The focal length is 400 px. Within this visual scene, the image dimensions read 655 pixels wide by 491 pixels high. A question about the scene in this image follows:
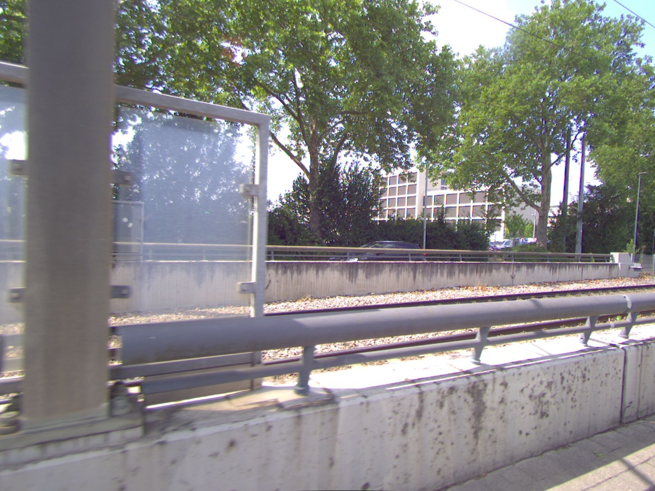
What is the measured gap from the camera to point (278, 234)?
79.6 ft

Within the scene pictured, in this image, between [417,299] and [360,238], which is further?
[360,238]

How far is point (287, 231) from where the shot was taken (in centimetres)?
2217

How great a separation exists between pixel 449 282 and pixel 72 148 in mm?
13666

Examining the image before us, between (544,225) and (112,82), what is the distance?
39359mm

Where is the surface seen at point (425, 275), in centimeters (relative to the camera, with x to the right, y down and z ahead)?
(329, 99, 1333)

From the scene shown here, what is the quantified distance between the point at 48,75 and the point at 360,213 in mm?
23619

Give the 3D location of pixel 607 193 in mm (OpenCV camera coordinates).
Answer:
(25643, -4555, 35558)

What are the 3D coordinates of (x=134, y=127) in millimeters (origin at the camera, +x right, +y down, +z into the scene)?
(-791, -467, 1704)

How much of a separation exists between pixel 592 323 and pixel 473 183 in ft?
101

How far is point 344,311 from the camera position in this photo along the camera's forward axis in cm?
947

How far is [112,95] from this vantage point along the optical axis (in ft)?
5.12

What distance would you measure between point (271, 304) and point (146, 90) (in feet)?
27.8

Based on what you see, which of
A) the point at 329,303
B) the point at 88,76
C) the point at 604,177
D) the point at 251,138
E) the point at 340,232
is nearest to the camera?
the point at 88,76

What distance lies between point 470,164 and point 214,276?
30.4m

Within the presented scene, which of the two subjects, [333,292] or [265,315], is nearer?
[265,315]

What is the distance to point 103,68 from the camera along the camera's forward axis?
4.92 ft

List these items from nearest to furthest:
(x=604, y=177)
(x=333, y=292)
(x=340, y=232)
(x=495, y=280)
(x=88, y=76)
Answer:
(x=88, y=76)
(x=333, y=292)
(x=495, y=280)
(x=340, y=232)
(x=604, y=177)

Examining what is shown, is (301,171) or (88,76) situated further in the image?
(301,171)

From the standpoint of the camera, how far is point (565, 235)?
121 feet

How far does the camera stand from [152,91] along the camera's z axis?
5.74 feet

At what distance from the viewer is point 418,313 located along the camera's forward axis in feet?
28.8

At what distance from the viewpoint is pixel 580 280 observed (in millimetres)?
16306
